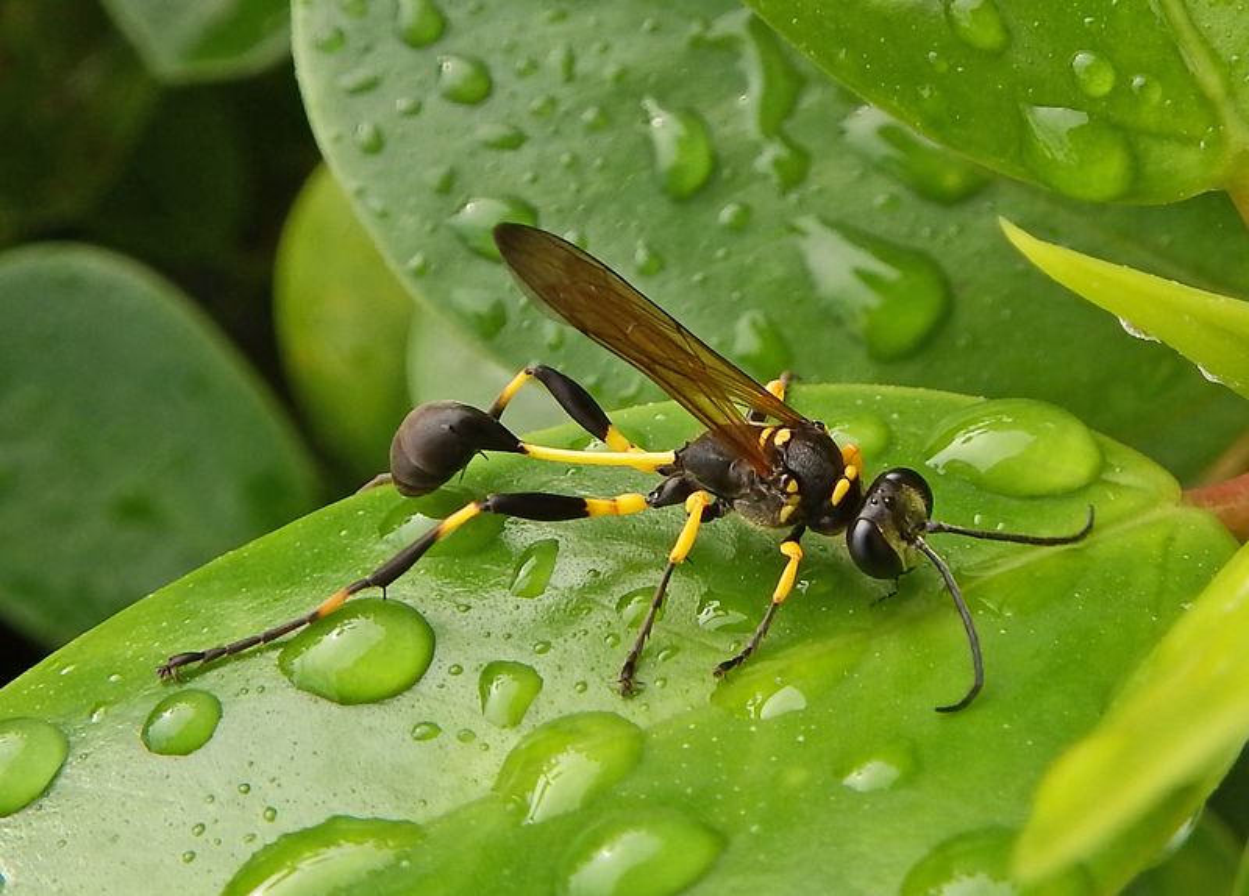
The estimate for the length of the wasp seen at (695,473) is 2.5 cm.
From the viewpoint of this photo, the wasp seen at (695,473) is 8.1 cm away.
